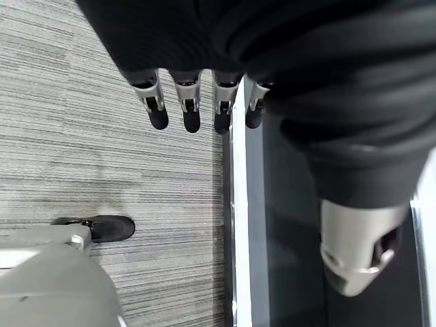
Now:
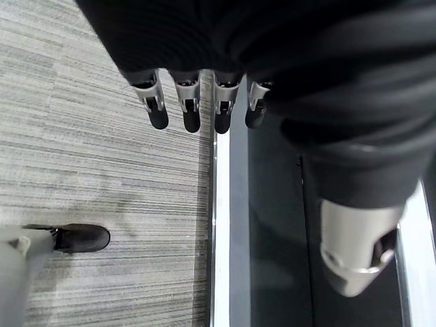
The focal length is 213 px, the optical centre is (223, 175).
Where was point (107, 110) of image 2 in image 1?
[123, 101]
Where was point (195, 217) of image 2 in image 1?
[211, 205]
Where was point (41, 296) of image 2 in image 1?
hidden
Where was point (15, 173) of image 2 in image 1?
[40, 169]
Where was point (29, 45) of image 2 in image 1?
[40, 36]
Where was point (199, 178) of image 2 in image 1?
[214, 167]
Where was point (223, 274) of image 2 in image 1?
[244, 258]
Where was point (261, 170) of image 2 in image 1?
[276, 159]
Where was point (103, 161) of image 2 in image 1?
[122, 154]
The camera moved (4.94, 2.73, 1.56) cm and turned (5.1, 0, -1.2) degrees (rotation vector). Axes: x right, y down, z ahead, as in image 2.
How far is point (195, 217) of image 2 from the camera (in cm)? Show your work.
Same point in image 1: (211, 205)
Lens distortion: small
Corrected for the turn = (211, 205) rotated by (-5.1, 0, 1.2) degrees = (210, 224)
Disparity in x = 210 - 195 = 15 px
Pixels from centre = 210 - 223 = -13 px
Depth = (focal length · move right - pixels from centre · move ahead) / disparity = (213 · 4.94 - (-13) · 1.56) / 15 = (1052.22 - (-20.28)) / 15 = 1072.5 / 15 = 71.5 cm
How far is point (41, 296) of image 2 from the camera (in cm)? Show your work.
Same point in image 1: hidden, so can't triangulate
Depth ≈ 48.4 cm
